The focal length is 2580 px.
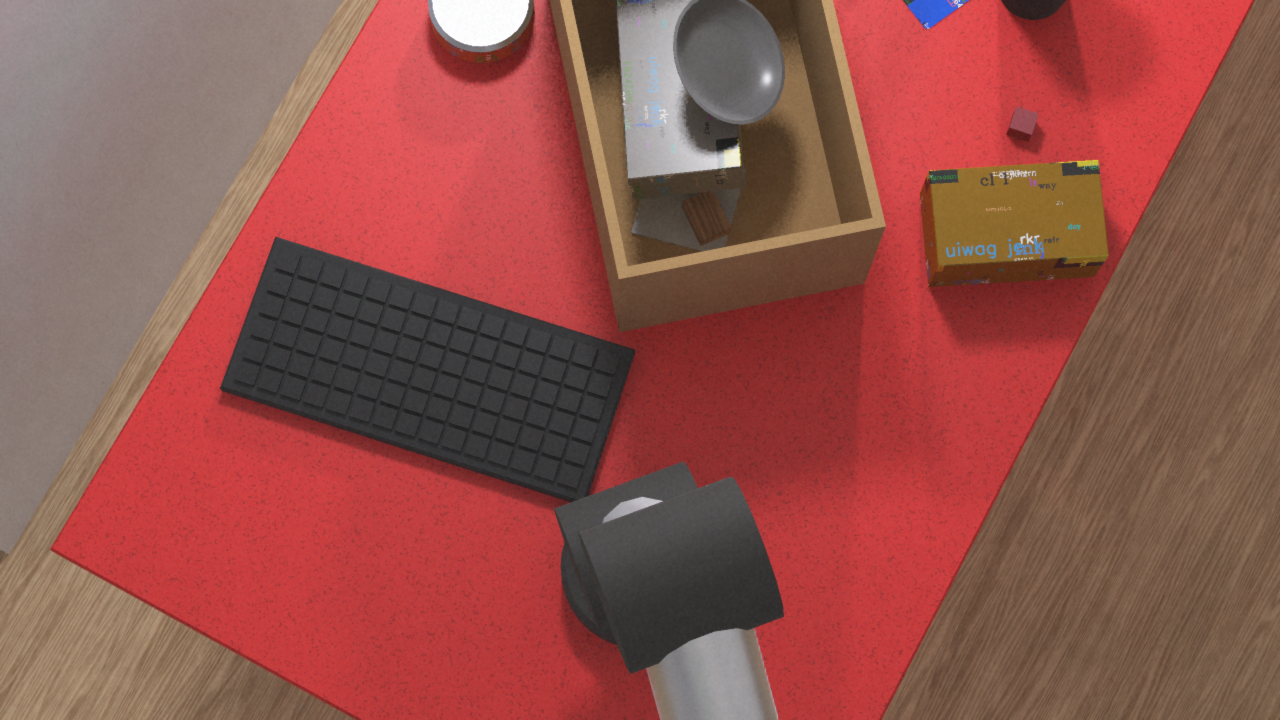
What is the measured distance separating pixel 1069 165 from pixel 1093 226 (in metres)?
0.052

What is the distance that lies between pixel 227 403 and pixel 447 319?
0.186 metres

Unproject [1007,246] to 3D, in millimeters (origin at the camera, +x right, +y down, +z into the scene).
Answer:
(285, -88, 1997)

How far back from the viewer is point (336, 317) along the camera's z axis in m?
2.032

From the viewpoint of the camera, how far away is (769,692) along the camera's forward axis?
1588 millimetres

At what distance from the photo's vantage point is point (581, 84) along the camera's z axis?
6.282ft

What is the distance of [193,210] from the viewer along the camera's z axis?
265.7 cm

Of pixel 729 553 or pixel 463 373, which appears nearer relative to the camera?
pixel 729 553

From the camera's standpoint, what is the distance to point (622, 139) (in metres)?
2.080

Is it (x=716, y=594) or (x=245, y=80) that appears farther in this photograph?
(x=245, y=80)

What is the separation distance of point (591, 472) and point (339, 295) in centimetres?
24.5

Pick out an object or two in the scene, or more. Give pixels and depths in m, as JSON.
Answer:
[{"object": "box", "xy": [1013, 223], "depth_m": 2.001}, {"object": "cube", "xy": [1022, 124], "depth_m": 2.068}]

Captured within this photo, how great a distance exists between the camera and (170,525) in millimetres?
2012

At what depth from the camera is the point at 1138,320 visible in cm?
271.3

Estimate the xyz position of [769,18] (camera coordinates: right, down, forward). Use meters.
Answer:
(0.106, -0.278, 2.103)

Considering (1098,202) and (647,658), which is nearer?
(647,658)

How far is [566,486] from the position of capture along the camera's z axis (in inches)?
79.01

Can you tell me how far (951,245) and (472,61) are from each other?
41.7cm
